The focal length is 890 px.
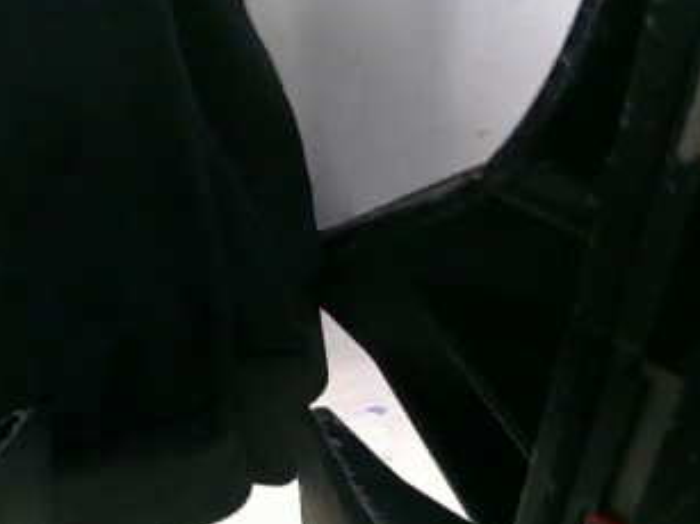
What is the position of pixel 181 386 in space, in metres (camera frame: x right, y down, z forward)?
(-0.033, 0.024, 0.169)

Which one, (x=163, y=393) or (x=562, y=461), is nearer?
(x=562, y=461)

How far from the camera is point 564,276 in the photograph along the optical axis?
0.125 metres

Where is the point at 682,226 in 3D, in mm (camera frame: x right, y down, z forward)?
(31, -3, 90)

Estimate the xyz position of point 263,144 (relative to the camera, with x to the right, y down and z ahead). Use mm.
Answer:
(-17, -23, 171)

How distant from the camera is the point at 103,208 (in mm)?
156

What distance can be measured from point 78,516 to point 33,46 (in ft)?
0.290

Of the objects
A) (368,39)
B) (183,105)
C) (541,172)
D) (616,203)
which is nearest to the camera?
(616,203)

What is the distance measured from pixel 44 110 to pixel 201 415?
6.6 cm

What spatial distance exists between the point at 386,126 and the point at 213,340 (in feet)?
0.209

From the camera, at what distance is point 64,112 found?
0.148 meters

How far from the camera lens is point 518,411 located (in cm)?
14.2

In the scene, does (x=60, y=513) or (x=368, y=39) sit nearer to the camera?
(x=60, y=513)

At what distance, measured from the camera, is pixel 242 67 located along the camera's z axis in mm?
164

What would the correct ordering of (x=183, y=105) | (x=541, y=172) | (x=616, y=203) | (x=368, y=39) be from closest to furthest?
1. (x=616, y=203)
2. (x=541, y=172)
3. (x=183, y=105)
4. (x=368, y=39)

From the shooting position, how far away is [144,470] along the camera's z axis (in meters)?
0.167

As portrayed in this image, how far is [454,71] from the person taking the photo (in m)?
0.200

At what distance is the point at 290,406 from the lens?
0.189m

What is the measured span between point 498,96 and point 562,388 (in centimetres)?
10.8

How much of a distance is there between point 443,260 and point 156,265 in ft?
0.174

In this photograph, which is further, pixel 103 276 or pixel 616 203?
pixel 103 276

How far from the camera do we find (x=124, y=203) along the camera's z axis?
0.157 meters
